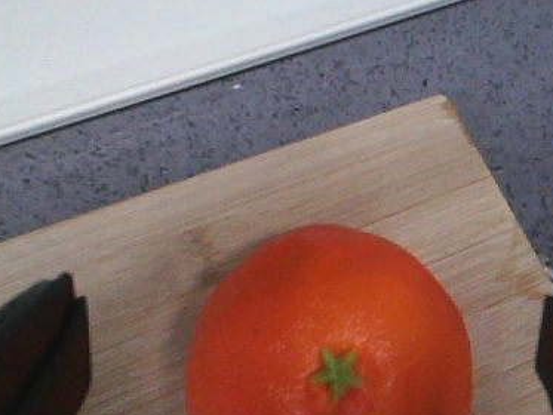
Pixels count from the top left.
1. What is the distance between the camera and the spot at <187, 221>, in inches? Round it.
About 9 in
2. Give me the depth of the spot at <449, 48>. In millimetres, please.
About 274 mm
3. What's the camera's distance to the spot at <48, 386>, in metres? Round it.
About 0.10 m
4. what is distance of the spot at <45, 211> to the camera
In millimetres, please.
About 240 mm
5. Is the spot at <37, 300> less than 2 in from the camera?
No
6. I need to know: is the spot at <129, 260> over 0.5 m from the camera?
No
